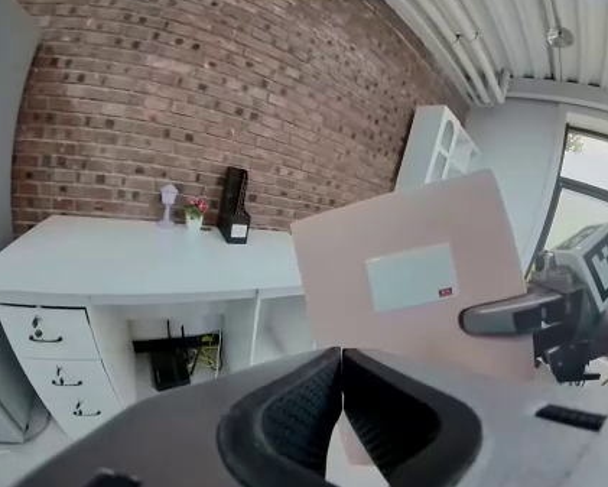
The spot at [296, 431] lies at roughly 0.06 meters from the camera.
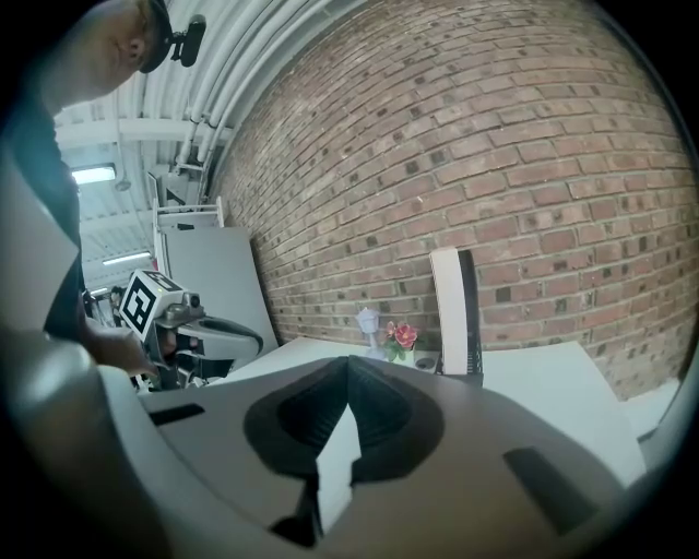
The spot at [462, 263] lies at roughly 0.37 meters from the camera.
